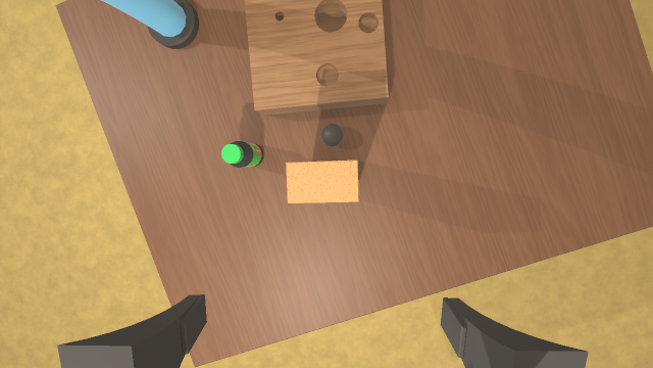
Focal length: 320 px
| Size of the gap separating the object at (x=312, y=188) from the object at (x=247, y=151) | 9cm |
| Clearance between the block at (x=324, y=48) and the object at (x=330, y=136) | 3cm |
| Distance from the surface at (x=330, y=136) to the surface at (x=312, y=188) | 20cm |
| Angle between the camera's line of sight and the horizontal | 84° |
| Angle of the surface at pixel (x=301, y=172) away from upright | 90° |
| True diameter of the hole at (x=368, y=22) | 3cm |
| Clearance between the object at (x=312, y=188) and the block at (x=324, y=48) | 9cm |
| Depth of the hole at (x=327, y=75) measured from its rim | 1cm |
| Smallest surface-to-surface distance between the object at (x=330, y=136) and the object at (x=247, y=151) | 11cm |
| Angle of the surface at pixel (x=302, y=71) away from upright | 90° |
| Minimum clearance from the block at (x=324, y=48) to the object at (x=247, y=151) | 5cm |
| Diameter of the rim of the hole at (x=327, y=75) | 4cm |
